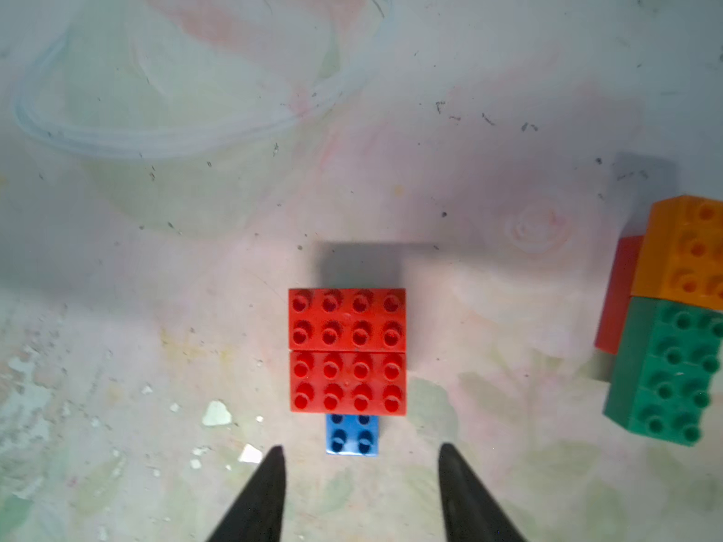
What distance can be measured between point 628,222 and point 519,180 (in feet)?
0.223

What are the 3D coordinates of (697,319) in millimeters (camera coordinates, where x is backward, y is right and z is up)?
(-154, 162, -22)

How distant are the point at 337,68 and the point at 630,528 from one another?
1.079 feet

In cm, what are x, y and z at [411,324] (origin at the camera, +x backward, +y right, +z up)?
(-20.3, 3.2, -3.3)

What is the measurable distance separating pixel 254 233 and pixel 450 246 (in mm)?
131

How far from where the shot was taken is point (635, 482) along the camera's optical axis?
19.2 centimetres

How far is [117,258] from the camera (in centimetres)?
22.1

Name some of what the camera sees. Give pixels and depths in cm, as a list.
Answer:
- small blue brick (351,434): 17.5 cm

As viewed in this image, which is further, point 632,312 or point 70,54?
point 70,54

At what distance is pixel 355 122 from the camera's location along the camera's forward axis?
20.6cm

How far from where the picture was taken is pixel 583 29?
0.195m

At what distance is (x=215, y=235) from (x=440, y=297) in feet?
0.519

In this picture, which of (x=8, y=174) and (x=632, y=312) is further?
(x=8, y=174)

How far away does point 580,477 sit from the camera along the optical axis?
19.5cm

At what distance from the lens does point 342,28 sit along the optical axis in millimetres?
207

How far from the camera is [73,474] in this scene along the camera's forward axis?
0.734ft

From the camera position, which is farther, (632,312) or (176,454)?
(176,454)

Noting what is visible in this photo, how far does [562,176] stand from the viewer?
19.6 centimetres
